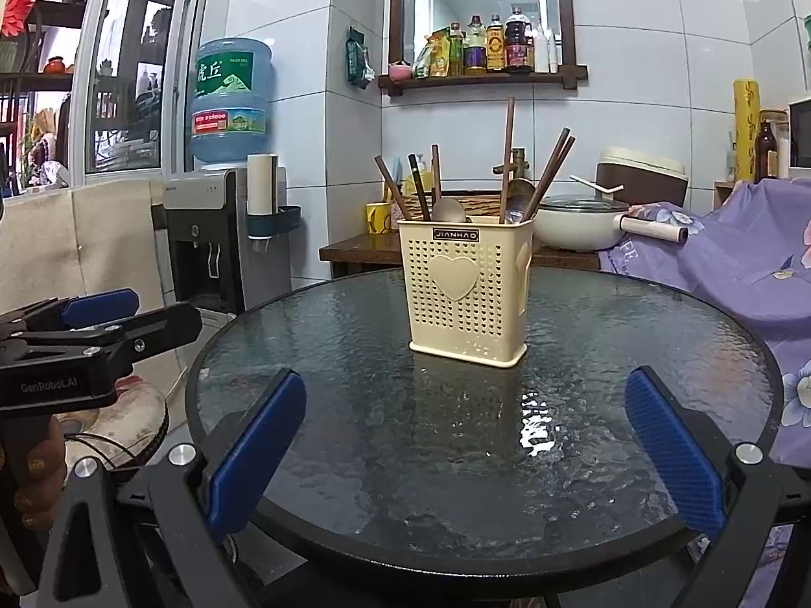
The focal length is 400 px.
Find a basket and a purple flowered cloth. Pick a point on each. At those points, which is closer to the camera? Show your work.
Basket: at (465, 272), depth ≈ 42.0 cm
Purple flowered cloth: at (804, 260), depth ≈ 61.3 cm
Comparison: 42.0 < 61.3
Answer: basket
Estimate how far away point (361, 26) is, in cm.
127.1
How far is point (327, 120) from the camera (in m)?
1.152
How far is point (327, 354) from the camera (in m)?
0.461
